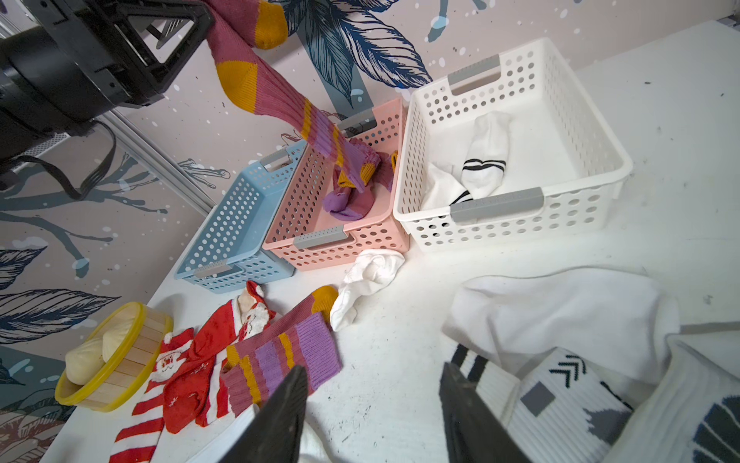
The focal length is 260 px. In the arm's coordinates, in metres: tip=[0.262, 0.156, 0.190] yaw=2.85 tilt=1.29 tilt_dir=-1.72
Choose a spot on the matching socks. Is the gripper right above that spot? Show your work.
Matching socks: pixel (352, 201)
Going straight down, the gripper lands at: (466, 453)
Gap right in the picture ≈ -0.111 m
Gap up in the picture ≈ 0.324 m
Picture right, in the arm's axes = (cos(yaw), sin(yaw)) = (cos(2.85), sin(2.85)) = (-0.958, 0.287)
Picture up, in the arm's axes = (-sin(yaw), cos(yaw)) = (-0.287, -0.958)
Move = gap right × picture right + gap up × picture up = -0.111 × (-0.958, 0.287) + 0.324 × (-0.287, -0.958) = (0.013, -0.342) m
New position = tip + move = (0.262, 0.156) + (0.013, -0.342) = (0.275, -0.186) m
Length of the move = √(0.013² + (-0.342)²) = 0.342 m
Lined up (within 0.02 m)? 0.342 ≥ 0.02, so no
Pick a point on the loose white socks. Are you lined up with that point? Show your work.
Loose white socks: pixel (560, 313)
Going straight down, the gripper lands at: (466, 453)
Gap right in the picture ≈ 0.105 m
Gap up in the picture ≈ 0.085 m
Picture right, in the arm's axes = (cos(yaw), sin(yaw)) = (cos(2.85), sin(2.85)) = (-0.958, 0.287)
Picture up, in the arm's axes = (-sin(yaw), cos(yaw)) = (-0.287, -0.958)
Move = gap right × picture right + gap up × picture up = 0.105 × (-0.958, 0.287) + 0.085 × (-0.287, -0.958) = (-0.125, -0.051) m
New position = tip + move = (0.262, 0.156) + (-0.125, -0.051) = (0.137, 0.105) m
Length of the move = √((-0.125)² + (-0.051)²) = 0.135 m
Lined up (within 0.02 m)? 0.135 ≥ 0.02, so no
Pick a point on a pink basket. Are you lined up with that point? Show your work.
Pink basket: pixel (360, 245)
Going straight down, the gripper lands at: (466, 453)
Gap right in the picture ≈ -0.085 m
Gap up in the picture ≈ 0.209 m
Picture right, in the arm's axes = (cos(yaw), sin(yaw)) = (cos(2.85), sin(2.85)) = (-0.958, 0.287)
Picture up, in the arm's axes = (-sin(yaw), cos(yaw)) = (-0.287, -0.958)
Move = gap right × picture right + gap up × picture up = -0.085 × (-0.958, 0.287) + 0.209 × (-0.287, -0.958) = (0.021, -0.225) m
New position = tip + move = (0.262, 0.156) + (0.021, -0.225) = (0.283, -0.069) m
Length of the move = √(0.021² + (-0.225)²) = 0.226 m
Lined up (within 0.02 m)? 0.226 ≥ 0.02, so no
